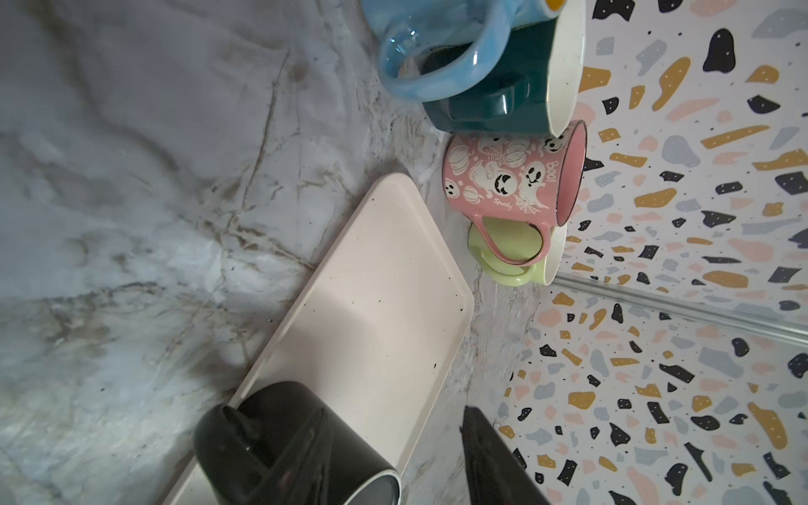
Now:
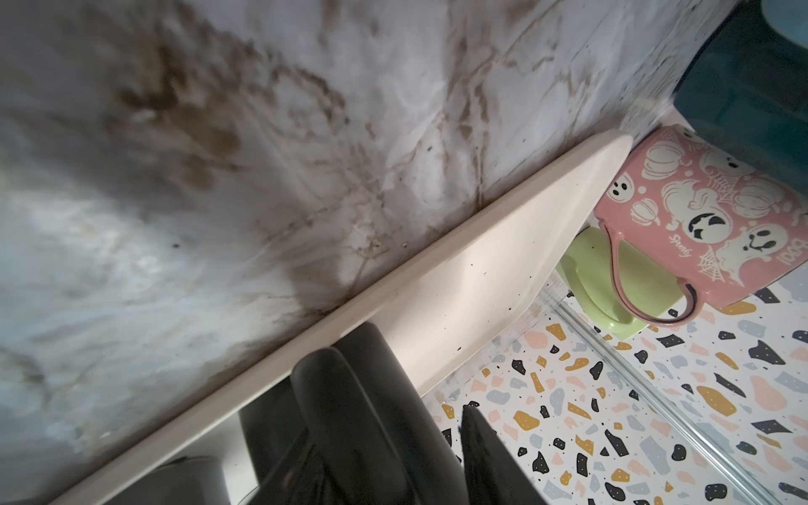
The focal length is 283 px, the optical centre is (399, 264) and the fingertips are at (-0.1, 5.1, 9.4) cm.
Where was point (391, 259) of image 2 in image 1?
[267, 332]
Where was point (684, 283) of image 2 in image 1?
[528, 224]
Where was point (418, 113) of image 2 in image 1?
[207, 260]
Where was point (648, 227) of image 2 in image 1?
[481, 203]
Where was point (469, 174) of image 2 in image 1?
[282, 261]
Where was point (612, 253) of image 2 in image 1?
[479, 231]
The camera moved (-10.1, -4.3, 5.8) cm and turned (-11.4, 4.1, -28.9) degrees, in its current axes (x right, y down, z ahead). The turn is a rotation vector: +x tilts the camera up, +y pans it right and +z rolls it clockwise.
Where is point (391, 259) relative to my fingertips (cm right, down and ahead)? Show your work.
In image 1: (267, 332)
Lens distortion: small
Corrected for the turn = (267, 332) rotated by (11.4, -4.1, 28.9) degrees = (240, 199)
Parallax in x = 240 − 391 = -151 px
Pixels from centre = 240 − 399 = -159 px
Depth = (focal length × move right − pixels from centre × move ahead) ÷ parallax = (283 × (-10.1) − (-159) × 5.8) ÷ (-151) = (-2858.3 − (-922.2)) ÷ (-151) = -1936.1 ÷ (-151) = 12.8 cm
Right of the camera = (x − centre x) × depth ÷ focal length = (391 − 399) × 12.8 ÷ 283 = -0.4 cm
Down from the camera = (y − centre y) × depth ÷ focal length = (259 − 264) × 12.8 ÷ 283 = -0.2 cm
Offset = (right, down, depth) − fingertips = (-0.4, -0.2, 12.8) − (-0.1, 5.1, 9.4) = (-0.3, -5.3, 3.4) cm
Between the fingers? no
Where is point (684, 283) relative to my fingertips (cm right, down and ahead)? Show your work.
In image 1: (528, 224)
Lens distortion: small
Corrected for the turn = (528, 224) rotated by (11.4, -4.1, 28.9) degrees = (525, 232)
Parallax in x = 525 − 684 = -159 px
Pixels from centre = 525 − 399 = 126 px
Depth = (focal length × move right − pixels from centre × move ahead) ÷ parallax = (283 × (-10.1) − 126 × 5.8) ÷ (-159) = (-2858.3 − 730.8) ÷ (-159) = -3589.1 ÷ (-159) = 22.6 cm
Right of the camera ≈ 22.8 cm
Down from the camera ≈ 1.3 cm
Offset = (right, down, depth) − fingertips = (22.8, 1.3, 22.6) − (-0.1, 5.1, 9.4) = (22.9, -3.8, 13.2) cm
Between the fingers? no
